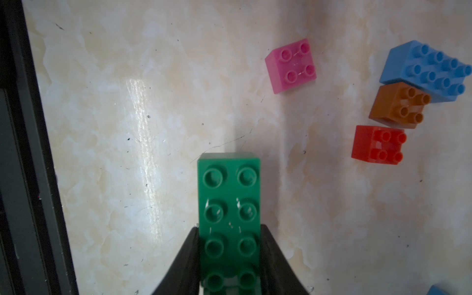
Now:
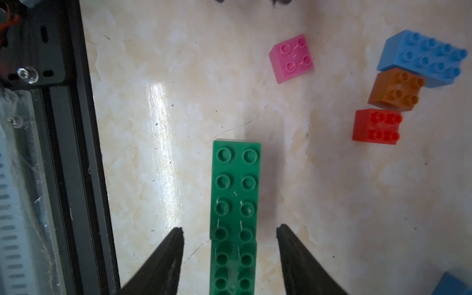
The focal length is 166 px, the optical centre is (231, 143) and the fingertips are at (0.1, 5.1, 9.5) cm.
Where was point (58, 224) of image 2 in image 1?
out of view
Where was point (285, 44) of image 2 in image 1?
[285, 49]
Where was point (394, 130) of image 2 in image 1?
[398, 150]
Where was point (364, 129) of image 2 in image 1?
[366, 147]
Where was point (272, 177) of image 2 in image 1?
[267, 198]
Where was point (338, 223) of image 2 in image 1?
[333, 244]
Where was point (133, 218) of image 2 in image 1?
[101, 252]
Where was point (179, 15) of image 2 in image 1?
[156, 5]
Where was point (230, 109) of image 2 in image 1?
[219, 122]
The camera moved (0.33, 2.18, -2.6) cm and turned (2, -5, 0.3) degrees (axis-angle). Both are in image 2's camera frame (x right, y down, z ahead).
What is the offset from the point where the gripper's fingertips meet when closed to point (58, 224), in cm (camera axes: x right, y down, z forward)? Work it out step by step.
Same point in image 1: out of view, so can't triangulate
Depth by eye ≈ 18.4 cm
Right of the camera ≈ -19.2 cm
Down from the camera ≈ 8.4 cm
Offset = (right, down, depth) - fingertips = (-19.2, 8.4, 18.4) - (0.1, 5.1, 9.5) = (-19.3, 3.3, 8.9) cm
Would closing now pinch that exact spot? no
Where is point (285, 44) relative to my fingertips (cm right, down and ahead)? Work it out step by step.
Same point in image 1: (285, 49)
Lens distortion: small
Without the rotation = (285, 49) rotated by (-2, 5, -0.3) degrees = (300, 53)
Shift in x = 300 - 285 = 15 px
Pixels from centre = 300 - 231 = 69 px
Depth = (focal length * move right - pixels from centre * move ahead) / shift = (166 * 0.33 - 69 * (-2.6)) / 15 = (54.78 - (-179.4)) / 15 = 234.18 / 15 = 15.6 cm
Right of the camera ≈ 5.1 cm
Down from the camera ≈ -8.8 cm
Offset = (right, down, depth) - fingertips = (5.1, -8.8, 15.6) - (0.1, 5.1, 9.5) = (5.0, -13.9, 6.1) cm
Would closing now pinch that exact spot? no
